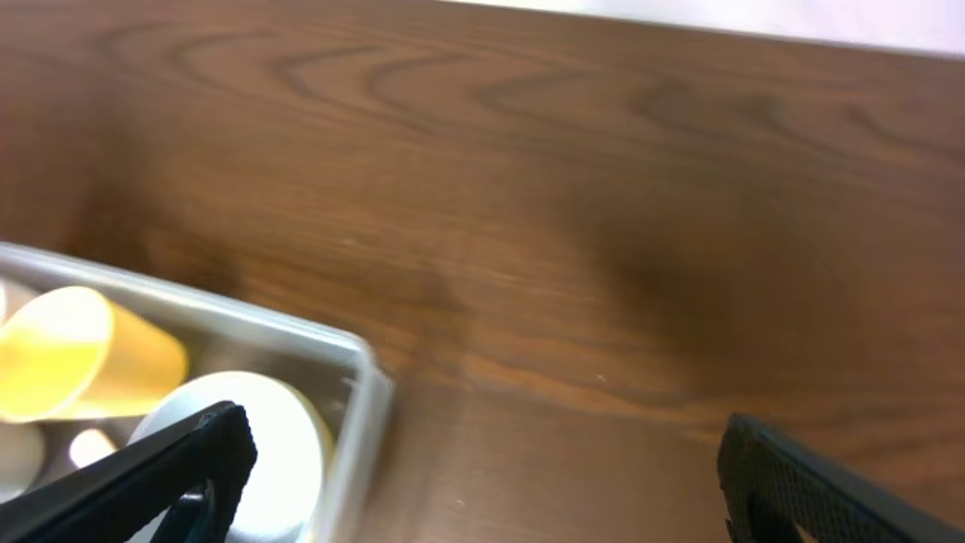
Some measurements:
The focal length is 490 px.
(1) How far forward of the tool tip is the white bowl at pixel (290,432), along the tool axis? Round it.
Solution: ~17 centimetres
(2) Which direction, left or right, aligns the end effector with the white bowl at pixel (290,432)?
Solution: left
